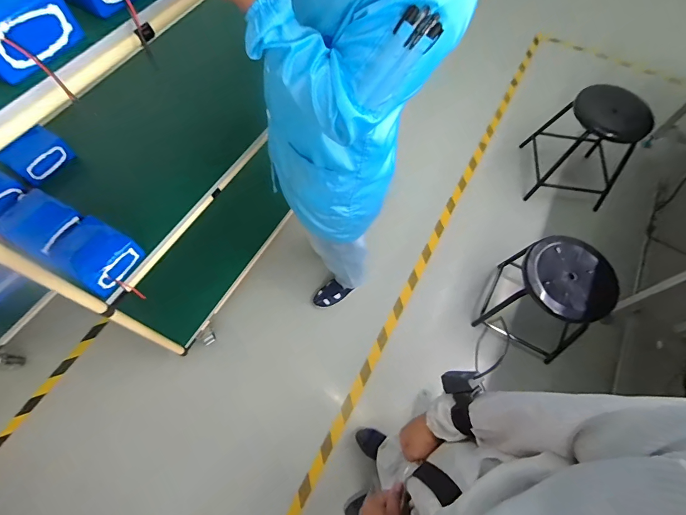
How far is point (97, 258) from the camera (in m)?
0.857
